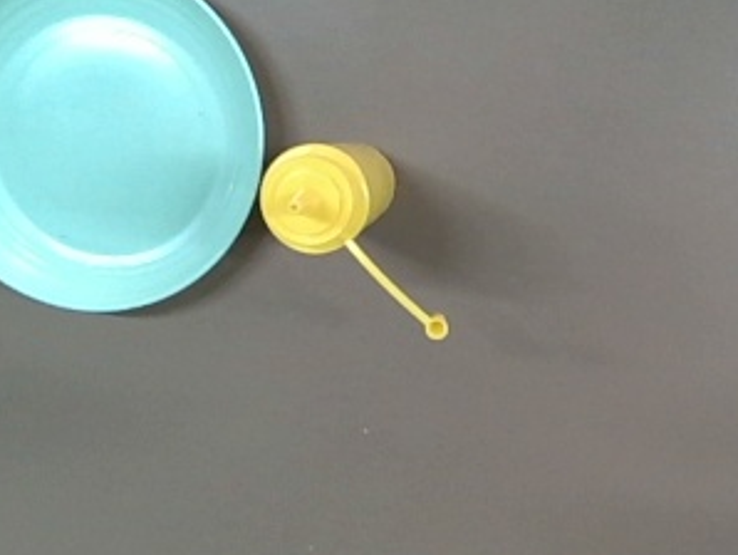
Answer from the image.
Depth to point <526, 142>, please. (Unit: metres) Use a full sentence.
The camera is separated from point <526, 142> by 0.540 m.
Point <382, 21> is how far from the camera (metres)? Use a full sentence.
The range from the camera to point <382, 21> is 0.543 m.
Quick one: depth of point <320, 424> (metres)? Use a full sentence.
Point <320, 424> appears at a camera distance of 0.584 m.
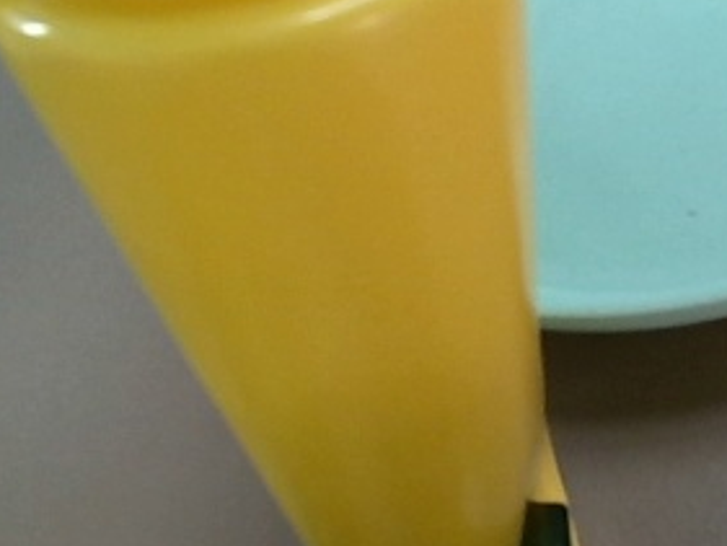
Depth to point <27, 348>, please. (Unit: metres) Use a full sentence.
The camera is separated from point <27, 348> by 0.271 m.
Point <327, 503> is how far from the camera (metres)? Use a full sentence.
The range from the camera to point <327, 503> is 0.107 m.
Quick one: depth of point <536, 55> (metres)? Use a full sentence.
Point <536, 55> appears at a camera distance of 0.260 m.
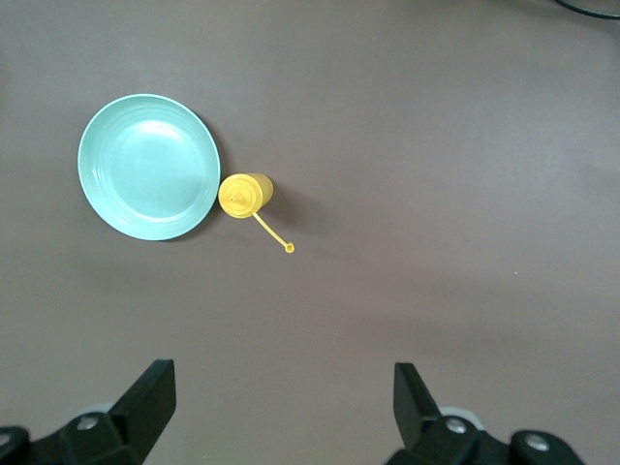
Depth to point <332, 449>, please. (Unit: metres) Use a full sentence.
The camera is separated from point <332, 449> by 0.612 m.
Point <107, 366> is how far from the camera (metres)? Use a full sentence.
The range from the camera to point <107, 366> is 0.596 m.
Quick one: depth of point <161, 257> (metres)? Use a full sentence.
Point <161, 257> appears at a camera distance of 0.562 m.
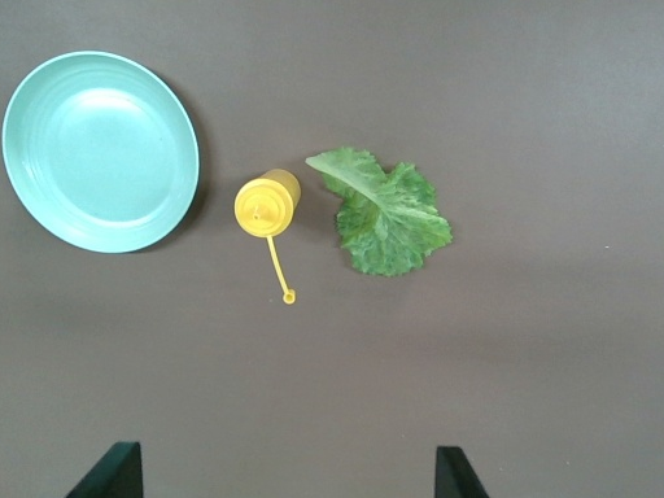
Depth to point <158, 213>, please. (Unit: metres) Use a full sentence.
The camera is separated from point <158, 213> by 0.536 m.
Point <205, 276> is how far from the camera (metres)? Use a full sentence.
The range from the camera to point <205, 276> is 0.564 m.
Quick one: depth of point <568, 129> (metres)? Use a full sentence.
Point <568, 129> appears at a camera distance of 0.529 m.
